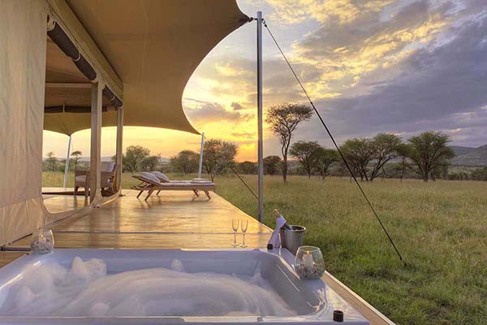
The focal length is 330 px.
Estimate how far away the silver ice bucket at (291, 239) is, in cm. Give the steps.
Endpoints: (293, 224), (293, 255)
Physical size ≈ 18.9 cm
Size in pixels = 255 − 224 = 31 px
Depth = focal length × physical size ÷ size in pixels = 330 × 18.9 ÷ 31 = 201.2 cm
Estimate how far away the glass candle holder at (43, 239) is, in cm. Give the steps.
Endpoints: (42, 228), (42, 253)
Physical size ≈ 14.5 cm
Size in pixels = 253 − 228 = 25 px
Depth = focal length × physical size ÷ size in pixels = 330 × 14.5 ÷ 25 = 191.4 cm
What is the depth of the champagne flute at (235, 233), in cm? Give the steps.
Endpoints: (235, 218), (235, 247)
Physical size ≈ 19.7 cm
Size in pixels = 247 − 218 = 29 px
Depth = focal length × physical size ÷ size in pixels = 330 × 19.7 ÷ 29 = 224.2 cm
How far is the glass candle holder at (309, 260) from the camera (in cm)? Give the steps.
Endpoints: (309, 245), (309, 279)
Physical size ≈ 15.9 cm
Size in pixels = 279 − 245 = 34 px
Depth = focal length × physical size ÷ size in pixels = 330 × 15.9 ÷ 34 = 154.3 cm
